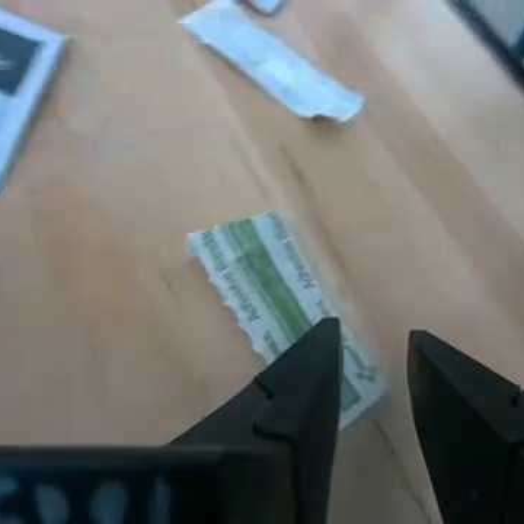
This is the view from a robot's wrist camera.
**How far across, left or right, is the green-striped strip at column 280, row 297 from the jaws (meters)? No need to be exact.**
It's 0.02 m to the left.

